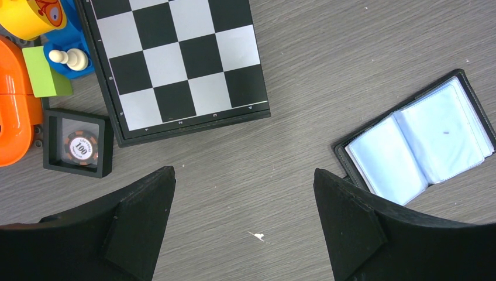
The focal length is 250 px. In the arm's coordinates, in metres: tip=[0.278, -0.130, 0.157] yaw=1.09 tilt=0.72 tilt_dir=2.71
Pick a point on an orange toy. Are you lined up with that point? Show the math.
Orange toy: at (21, 112)
Going straight down, the gripper lands at: (250, 137)
Gap right in the picture: about -0.243 m
Gap up in the picture: about 0.030 m
Picture right, in the arm's axes = (cos(yaw), sin(yaw)) = (cos(1.09), sin(1.09)) = (0.462, 0.887)
Picture up, in the arm's axes = (-sin(yaw), cos(yaw)) = (-0.887, 0.462)
Move = gap right * picture right + gap up * picture up = -0.243 * (0.462, 0.887) + 0.030 * (-0.887, 0.462) = (-0.139, -0.202) m
Target = tip + move = (0.278, -0.130) + (-0.139, -0.202) = (0.139, -0.332) m
Length of the move = sqrt((-0.139)^2 + (-0.202)^2) = 0.245 m
Lined up (within 0.02 m)? 0.245 >= 0.02, so no
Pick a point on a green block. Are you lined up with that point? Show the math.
Green block: at (50, 84)
Going straight down, the gripper lands at: (250, 137)
Gap right in the picture: about -0.209 m
Gap up in the picture: about 0.059 m
Picture right, in the arm's axes = (cos(yaw), sin(yaw)) = (cos(1.09), sin(1.09)) = (0.462, 0.887)
Picture up, in the arm's axes = (-sin(yaw), cos(yaw)) = (-0.887, 0.462)
Move = gap right * picture right + gap up * picture up = -0.209 * (0.462, 0.887) + 0.059 * (-0.887, 0.462) = (-0.149, -0.158) m
Target = tip + move = (0.278, -0.130) + (-0.149, -0.158) = (0.129, -0.288) m
Length of the move = sqrt((-0.149)^2 + (-0.158)^2) = 0.217 m
Lined up (within 0.02 m)? 0.217 >= 0.02, so no
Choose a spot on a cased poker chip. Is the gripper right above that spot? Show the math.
Cased poker chip: at (81, 140)
Going straight down, the gripper lands at: (250, 137)
Gap right in the picture: about -0.194 m
Gap up in the picture: about -0.003 m
Picture right, in the arm's axes = (cos(yaw), sin(yaw)) = (cos(1.09), sin(1.09)) = (0.462, 0.887)
Picture up, in the arm's axes = (-sin(yaw), cos(yaw)) = (-0.887, 0.462)
Move = gap right * picture right + gap up * picture up = -0.194 * (0.462, 0.887) + (-0.003) * (-0.887, 0.462) = (-0.087, -0.173) m
Target = tip + move = (0.278, -0.130) + (-0.087, -0.173) = (0.191, -0.303) m
Length of the move = sqrt((-0.087)^2 + (-0.173)^2) = 0.194 m
Lined up (within 0.02 m)? 0.194 >= 0.02, so no
